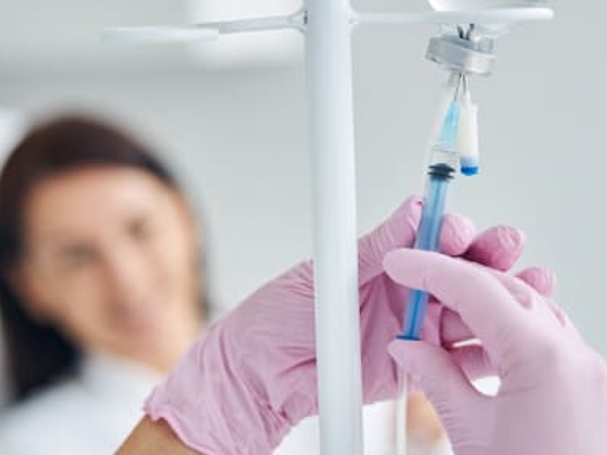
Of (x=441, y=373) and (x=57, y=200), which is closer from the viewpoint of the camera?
(x=441, y=373)

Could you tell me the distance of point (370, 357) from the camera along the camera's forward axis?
917mm

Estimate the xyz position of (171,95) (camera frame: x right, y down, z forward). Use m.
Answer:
(-0.26, -0.26, 2.29)

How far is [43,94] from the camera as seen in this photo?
224 cm

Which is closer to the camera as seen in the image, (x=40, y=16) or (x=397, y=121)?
(x=397, y=121)

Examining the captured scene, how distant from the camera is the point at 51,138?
5.94 ft

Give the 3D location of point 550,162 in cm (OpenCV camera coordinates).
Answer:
(34, -9, 161)

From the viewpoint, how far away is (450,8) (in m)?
0.83

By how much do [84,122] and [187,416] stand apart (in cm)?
105

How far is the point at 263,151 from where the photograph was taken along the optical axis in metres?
2.29

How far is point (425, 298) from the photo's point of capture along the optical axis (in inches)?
33.8

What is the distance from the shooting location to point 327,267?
793mm

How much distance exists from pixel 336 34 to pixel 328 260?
15 cm

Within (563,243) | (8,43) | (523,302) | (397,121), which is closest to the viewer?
(523,302)

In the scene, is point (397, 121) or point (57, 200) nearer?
point (397, 121)

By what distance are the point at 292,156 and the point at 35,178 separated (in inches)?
24.2

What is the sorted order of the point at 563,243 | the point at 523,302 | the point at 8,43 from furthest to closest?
the point at 8,43
the point at 563,243
the point at 523,302

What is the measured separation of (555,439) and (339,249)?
0.63ft

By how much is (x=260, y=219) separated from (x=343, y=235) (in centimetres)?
150

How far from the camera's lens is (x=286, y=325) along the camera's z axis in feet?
2.97

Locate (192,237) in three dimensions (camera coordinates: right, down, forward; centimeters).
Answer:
(-18, 2, 193)

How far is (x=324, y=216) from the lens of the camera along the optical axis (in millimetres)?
794

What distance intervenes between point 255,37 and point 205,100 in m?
0.19
